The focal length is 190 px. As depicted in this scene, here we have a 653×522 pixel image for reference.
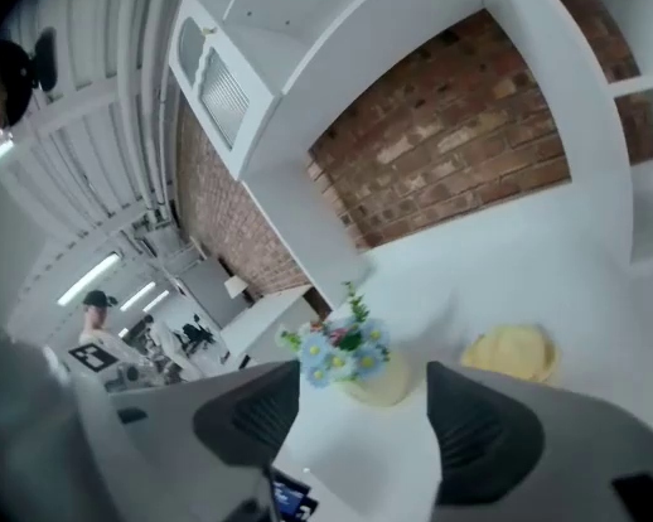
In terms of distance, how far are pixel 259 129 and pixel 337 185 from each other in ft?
1.319

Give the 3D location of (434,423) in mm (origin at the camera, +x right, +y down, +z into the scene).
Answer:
(52, 83, 68)

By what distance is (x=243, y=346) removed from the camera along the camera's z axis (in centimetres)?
98.8

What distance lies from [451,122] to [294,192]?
1.693ft

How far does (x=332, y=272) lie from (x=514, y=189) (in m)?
0.610

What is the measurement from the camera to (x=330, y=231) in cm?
68.4

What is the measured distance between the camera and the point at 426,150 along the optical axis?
1.496 ft

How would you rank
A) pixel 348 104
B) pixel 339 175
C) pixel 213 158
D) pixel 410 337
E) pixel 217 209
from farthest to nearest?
pixel 217 209 → pixel 213 158 → pixel 339 175 → pixel 348 104 → pixel 410 337

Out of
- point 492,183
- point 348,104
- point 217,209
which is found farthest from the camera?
point 217,209

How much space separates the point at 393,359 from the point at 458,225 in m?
0.414

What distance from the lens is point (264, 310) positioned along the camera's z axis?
1441mm

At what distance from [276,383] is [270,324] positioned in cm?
106.8

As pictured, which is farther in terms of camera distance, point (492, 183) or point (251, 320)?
point (251, 320)

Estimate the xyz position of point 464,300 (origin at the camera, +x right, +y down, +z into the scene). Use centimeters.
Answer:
(26.7, 7.7, 30.7)

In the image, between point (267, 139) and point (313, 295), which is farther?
point (313, 295)

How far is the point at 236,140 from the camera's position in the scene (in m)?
0.433

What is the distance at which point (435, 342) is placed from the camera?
273mm

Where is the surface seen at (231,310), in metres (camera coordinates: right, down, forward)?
(-1.198, 0.604, 2.261)

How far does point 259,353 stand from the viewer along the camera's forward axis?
0.976 meters

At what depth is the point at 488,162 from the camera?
1.187 ft

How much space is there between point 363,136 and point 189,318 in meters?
4.240

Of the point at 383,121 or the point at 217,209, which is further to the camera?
the point at 217,209

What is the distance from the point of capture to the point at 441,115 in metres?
0.377
